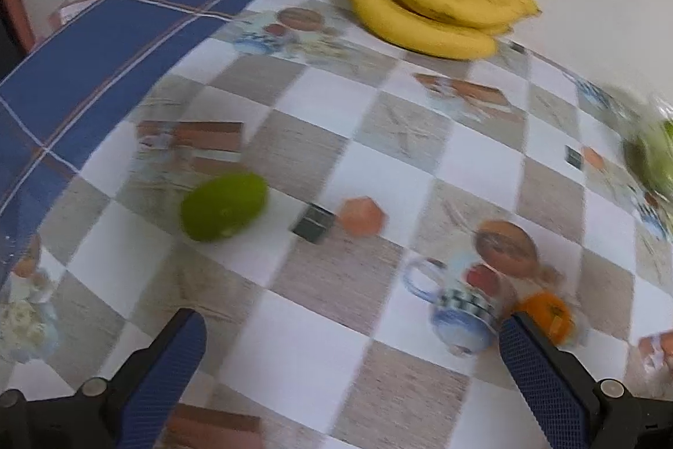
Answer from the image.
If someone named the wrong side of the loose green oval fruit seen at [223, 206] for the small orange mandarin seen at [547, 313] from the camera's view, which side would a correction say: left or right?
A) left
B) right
B
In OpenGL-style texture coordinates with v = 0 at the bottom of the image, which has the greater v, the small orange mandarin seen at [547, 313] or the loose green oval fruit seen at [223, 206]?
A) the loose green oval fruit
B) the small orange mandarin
A
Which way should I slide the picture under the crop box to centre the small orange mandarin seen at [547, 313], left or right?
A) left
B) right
A
